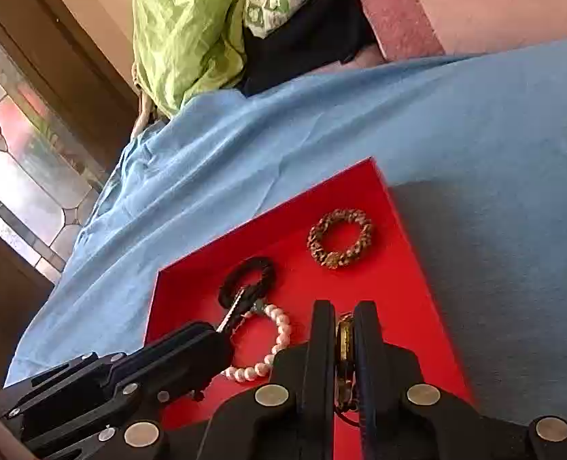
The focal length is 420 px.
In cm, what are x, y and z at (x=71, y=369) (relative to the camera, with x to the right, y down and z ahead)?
(-11.1, 7.3, 18.8)

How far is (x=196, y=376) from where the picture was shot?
0.166 meters

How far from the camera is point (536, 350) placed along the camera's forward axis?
0.189 m

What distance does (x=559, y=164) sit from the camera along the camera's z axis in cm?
25.4

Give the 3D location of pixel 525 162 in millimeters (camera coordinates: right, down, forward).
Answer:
(184, -50, 277)

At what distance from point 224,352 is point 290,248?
0.198m

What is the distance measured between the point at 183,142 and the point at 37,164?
590 mm

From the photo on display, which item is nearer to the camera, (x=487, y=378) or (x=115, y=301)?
(x=487, y=378)

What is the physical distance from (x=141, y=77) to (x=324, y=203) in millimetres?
604

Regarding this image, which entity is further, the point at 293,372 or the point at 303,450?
the point at 293,372

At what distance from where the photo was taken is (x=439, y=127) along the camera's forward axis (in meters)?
0.370

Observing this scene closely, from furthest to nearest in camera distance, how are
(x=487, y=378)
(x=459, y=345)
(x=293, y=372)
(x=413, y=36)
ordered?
1. (x=413, y=36)
2. (x=459, y=345)
3. (x=487, y=378)
4. (x=293, y=372)

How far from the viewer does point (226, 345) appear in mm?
178

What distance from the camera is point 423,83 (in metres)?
0.438

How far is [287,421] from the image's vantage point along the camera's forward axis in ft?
0.258

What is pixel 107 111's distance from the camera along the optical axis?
114.4cm

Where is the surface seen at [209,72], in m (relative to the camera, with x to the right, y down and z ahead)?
(-0.131, -0.262, 0.661)

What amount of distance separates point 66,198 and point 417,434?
118.2 centimetres

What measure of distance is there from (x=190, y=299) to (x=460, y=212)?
0.260 m

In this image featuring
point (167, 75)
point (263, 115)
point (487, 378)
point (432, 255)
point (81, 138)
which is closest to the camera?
point (487, 378)

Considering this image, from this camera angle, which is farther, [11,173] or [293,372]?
[11,173]

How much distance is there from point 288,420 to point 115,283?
479 millimetres

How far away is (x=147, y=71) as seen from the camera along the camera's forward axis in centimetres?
73.3
